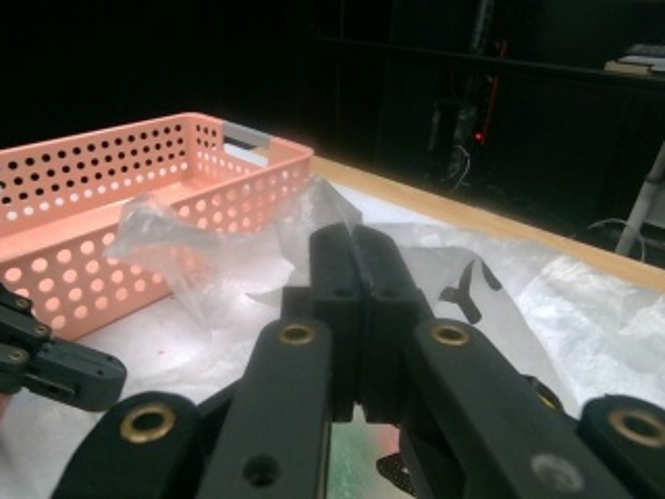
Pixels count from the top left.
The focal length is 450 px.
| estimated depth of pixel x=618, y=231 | 1622 mm |
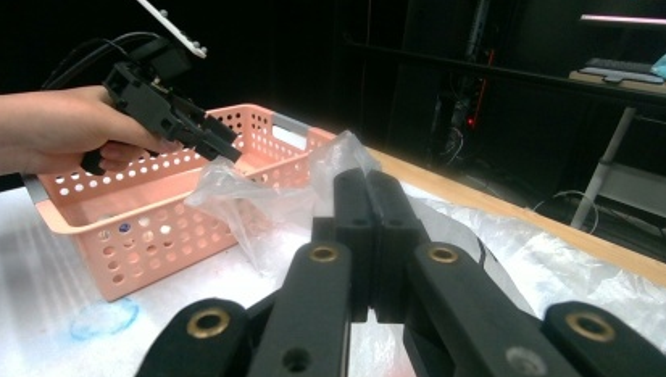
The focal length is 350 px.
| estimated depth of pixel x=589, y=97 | 879 mm |
